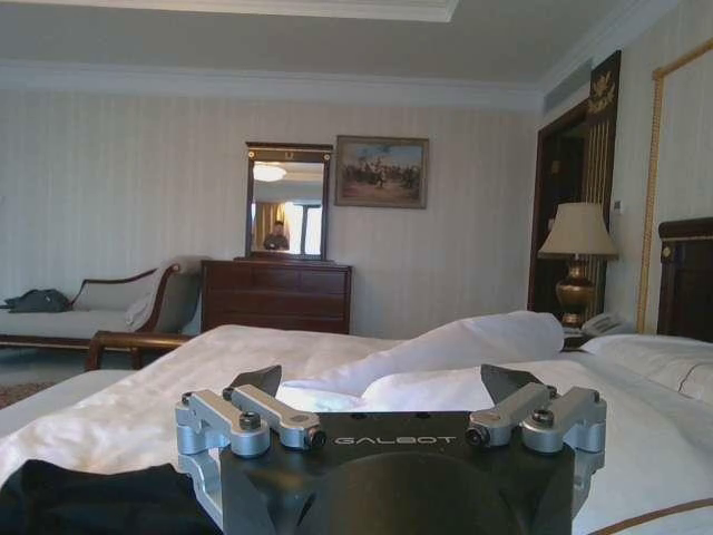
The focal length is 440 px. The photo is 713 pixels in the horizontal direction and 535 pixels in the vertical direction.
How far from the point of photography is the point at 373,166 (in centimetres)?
365.5

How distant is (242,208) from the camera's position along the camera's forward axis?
3.662 metres

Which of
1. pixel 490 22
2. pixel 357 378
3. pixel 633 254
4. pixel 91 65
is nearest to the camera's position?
pixel 357 378

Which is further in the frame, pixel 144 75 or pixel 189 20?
pixel 144 75

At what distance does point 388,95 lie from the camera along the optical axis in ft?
11.915

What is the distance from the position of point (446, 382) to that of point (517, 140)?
11.859 ft

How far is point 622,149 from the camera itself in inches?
96.82

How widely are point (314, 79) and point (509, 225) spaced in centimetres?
202.0

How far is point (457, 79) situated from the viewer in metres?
3.580

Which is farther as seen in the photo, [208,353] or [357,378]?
[208,353]

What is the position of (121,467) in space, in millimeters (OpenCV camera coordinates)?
(-373, 310, 696)

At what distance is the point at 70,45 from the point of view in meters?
3.227

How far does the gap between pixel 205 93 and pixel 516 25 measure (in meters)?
2.411

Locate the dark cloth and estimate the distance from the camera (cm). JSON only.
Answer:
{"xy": [90, 495], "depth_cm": 56.1}

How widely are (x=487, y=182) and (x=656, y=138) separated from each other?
1559mm

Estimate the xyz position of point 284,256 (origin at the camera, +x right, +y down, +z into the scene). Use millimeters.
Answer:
(-600, -130, 3668)

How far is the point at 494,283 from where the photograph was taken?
371.3 cm

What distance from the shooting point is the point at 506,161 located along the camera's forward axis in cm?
366.8
